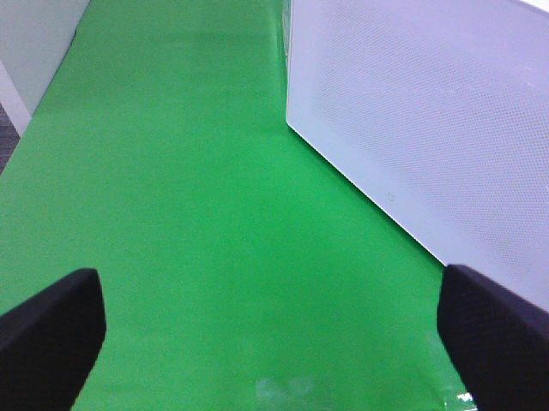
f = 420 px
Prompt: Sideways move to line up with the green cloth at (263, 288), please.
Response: 0.2 inches left

